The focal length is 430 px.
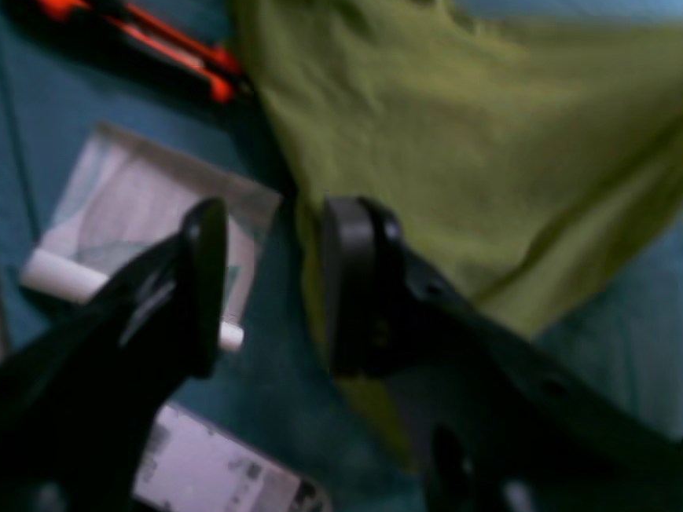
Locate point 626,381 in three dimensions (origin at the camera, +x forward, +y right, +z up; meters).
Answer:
(0.420, 0.255, -0.113)

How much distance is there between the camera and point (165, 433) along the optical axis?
8.60 inches

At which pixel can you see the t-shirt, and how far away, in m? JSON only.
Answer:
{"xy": [483, 122], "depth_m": 0.331}

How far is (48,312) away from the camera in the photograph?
0.669 ft

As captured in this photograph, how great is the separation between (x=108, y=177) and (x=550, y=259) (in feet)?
1.04

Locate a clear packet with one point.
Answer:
(145, 217)

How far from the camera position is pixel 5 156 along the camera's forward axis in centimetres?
20.3

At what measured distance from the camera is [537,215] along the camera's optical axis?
36.0 centimetres

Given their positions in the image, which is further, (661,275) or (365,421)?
(661,275)

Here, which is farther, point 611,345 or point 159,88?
point 611,345

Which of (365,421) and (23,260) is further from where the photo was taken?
(365,421)

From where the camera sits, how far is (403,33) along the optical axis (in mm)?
326

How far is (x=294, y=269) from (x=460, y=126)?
0.16 meters

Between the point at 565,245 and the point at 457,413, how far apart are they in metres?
0.33

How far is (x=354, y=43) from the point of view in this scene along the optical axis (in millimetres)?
307

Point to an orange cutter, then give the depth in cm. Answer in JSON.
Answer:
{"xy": [129, 28], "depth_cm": 22.8}

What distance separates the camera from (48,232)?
0.21 meters

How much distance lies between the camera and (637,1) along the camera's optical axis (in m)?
0.48

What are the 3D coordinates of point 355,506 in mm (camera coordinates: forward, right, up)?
(288, 8, -166)

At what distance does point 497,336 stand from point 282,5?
0.29 meters
